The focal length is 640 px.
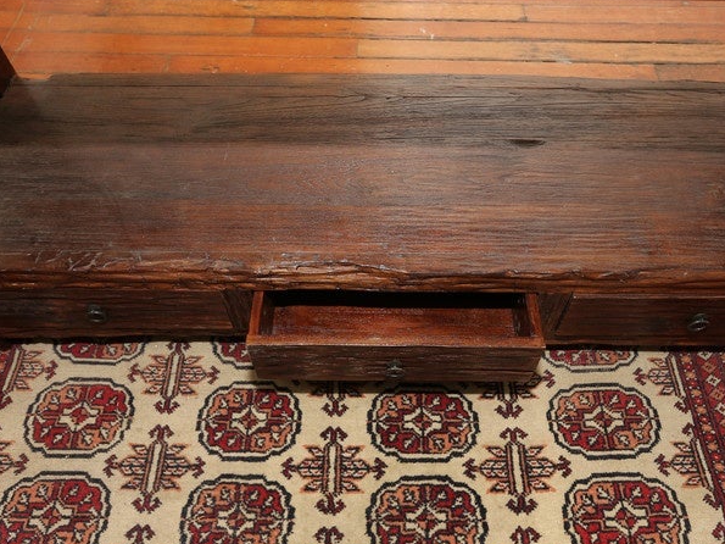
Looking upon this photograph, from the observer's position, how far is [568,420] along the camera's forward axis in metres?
1.38

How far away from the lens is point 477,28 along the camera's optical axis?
1845 millimetres

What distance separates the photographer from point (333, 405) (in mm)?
1419

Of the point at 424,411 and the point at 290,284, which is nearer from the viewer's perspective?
the point at 290,284

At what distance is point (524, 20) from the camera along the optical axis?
1.87m

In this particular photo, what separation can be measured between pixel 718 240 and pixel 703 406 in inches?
17.6

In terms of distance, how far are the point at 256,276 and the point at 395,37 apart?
101cm

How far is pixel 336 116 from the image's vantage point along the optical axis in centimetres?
137

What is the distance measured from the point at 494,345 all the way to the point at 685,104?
0.72m

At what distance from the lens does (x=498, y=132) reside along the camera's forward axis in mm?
1319

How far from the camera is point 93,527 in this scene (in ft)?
4.26

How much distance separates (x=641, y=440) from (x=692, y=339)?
0.80ft

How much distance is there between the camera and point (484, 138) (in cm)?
131

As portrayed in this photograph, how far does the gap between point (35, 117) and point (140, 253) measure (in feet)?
1.57

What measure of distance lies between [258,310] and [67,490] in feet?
1.92

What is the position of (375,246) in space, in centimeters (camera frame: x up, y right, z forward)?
(4, 2, 115)

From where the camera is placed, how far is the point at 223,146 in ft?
4.29

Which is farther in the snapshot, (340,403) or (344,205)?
(340,403)

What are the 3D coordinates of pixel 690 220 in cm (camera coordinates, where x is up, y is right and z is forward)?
(10, 61, 116)

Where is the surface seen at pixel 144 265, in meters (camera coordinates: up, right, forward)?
(0.01, -0.39, 1.15)
